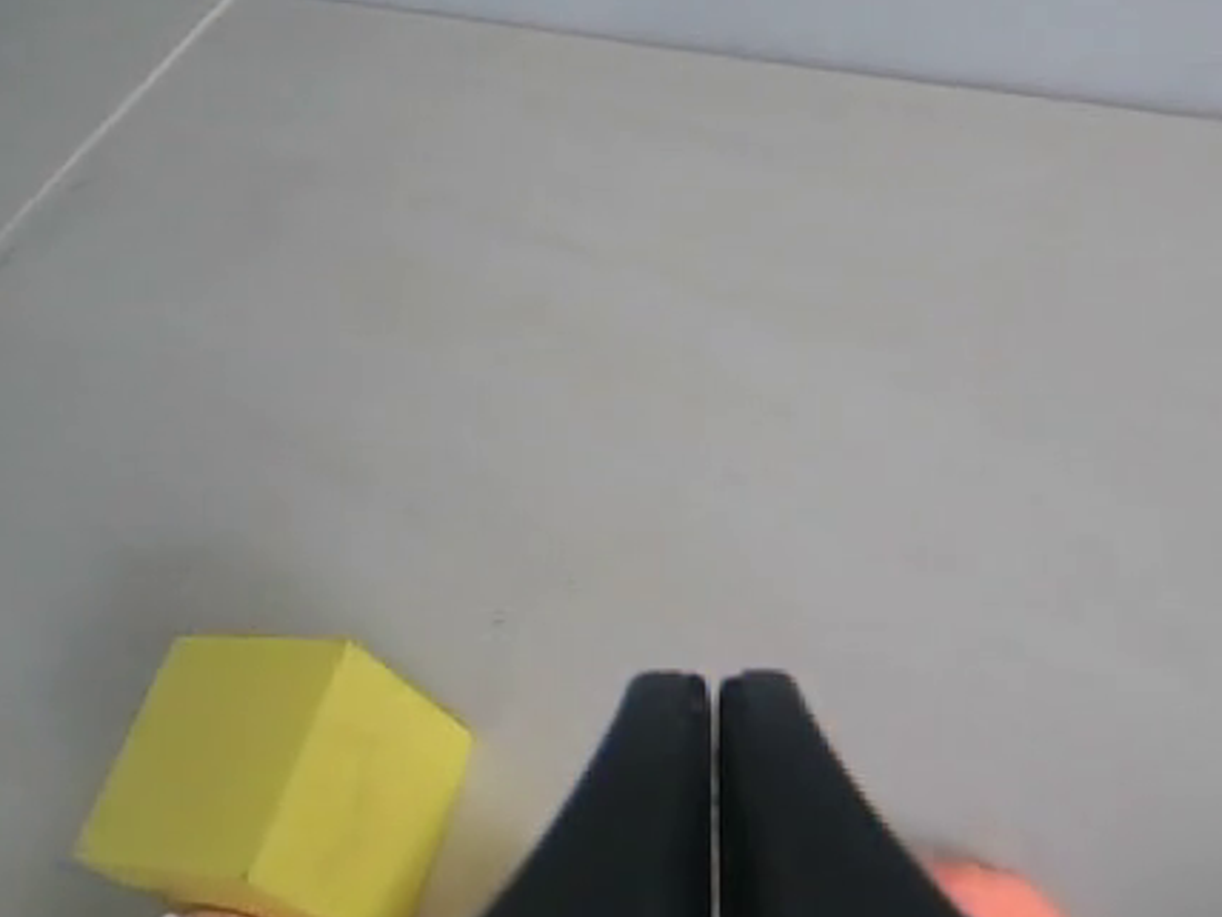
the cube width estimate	8.4 centimetres
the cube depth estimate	33.3 centimetres
